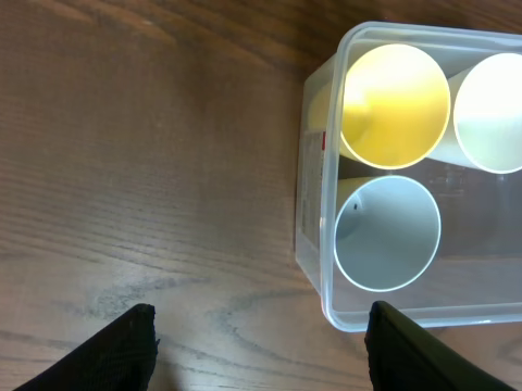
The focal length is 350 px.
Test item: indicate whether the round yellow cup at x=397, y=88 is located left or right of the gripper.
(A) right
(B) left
A
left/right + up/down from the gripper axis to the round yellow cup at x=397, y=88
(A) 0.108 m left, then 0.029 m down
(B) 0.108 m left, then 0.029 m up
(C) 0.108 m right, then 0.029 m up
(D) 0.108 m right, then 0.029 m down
C
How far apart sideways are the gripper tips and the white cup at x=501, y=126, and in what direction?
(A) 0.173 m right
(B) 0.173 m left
A
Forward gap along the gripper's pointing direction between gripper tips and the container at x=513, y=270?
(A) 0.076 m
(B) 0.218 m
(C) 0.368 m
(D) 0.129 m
B
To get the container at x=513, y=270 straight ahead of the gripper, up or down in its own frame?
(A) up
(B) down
B
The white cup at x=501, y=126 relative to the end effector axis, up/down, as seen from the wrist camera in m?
0.008 m up
